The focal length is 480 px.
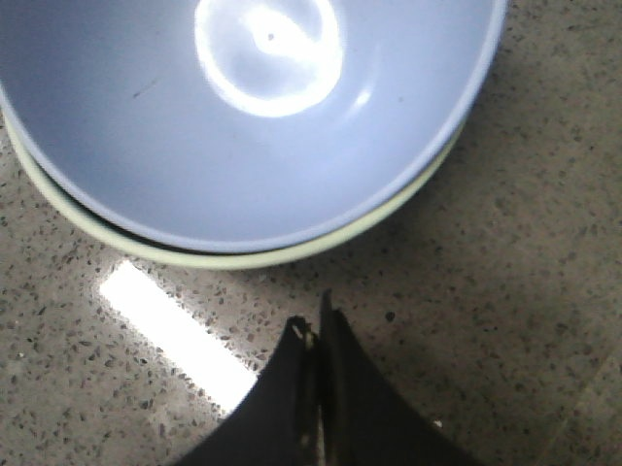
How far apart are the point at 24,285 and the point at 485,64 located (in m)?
0.168

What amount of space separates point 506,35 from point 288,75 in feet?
0.299

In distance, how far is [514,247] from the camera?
0.168 m

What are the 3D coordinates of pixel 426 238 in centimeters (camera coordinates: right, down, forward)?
(4.2, 0.6, 17.1)

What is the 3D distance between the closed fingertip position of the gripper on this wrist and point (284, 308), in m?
0.052

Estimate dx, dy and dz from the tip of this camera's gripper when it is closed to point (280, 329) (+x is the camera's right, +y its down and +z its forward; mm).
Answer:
(-12, 5, 48)

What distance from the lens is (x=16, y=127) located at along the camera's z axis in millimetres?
127

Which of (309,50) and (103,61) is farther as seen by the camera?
(309,50)

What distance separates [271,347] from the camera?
0.163 m

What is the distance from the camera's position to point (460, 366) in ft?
0.518

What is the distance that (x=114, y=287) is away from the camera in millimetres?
172

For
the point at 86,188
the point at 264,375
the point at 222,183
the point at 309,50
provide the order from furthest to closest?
the point at 309,50
the point at 222,183
the point at 86,188
the point at 264,375

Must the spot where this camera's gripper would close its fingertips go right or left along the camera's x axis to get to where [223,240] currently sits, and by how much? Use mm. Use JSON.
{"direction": "left", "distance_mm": 25}

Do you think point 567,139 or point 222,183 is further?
point 567,139

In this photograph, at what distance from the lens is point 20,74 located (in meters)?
0.132

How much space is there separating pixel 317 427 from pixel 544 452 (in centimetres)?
9.3

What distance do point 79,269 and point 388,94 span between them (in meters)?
0.125

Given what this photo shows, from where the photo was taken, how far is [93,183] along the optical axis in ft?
0.429

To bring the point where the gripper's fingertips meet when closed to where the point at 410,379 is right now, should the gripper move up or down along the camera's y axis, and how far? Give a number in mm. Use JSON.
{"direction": "down", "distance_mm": 20}

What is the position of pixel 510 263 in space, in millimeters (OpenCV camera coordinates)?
(70, 14, 167)

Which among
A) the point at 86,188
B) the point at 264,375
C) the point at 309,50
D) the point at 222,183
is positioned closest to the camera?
the point at 264,375

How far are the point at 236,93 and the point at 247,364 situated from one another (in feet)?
0.312

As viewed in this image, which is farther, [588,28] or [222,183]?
[588,28]

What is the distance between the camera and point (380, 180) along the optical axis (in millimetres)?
121

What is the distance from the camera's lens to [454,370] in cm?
15.8

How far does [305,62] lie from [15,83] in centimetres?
9.1

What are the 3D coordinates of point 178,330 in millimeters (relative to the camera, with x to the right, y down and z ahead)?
(-45, 38, 167)
